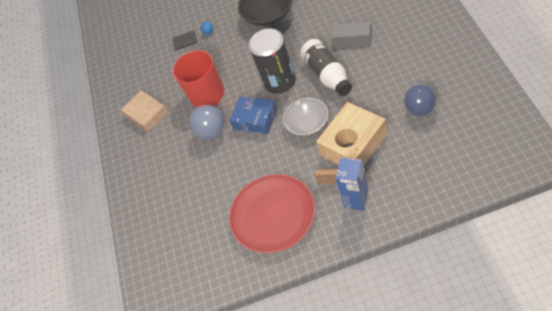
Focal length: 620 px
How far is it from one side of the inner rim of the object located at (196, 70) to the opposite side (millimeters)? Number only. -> 78
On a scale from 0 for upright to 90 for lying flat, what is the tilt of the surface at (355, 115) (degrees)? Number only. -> 90
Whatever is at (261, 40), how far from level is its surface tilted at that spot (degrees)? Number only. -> 0
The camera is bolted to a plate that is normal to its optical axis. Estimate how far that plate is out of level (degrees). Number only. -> 36
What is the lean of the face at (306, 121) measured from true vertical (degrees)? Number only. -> 90
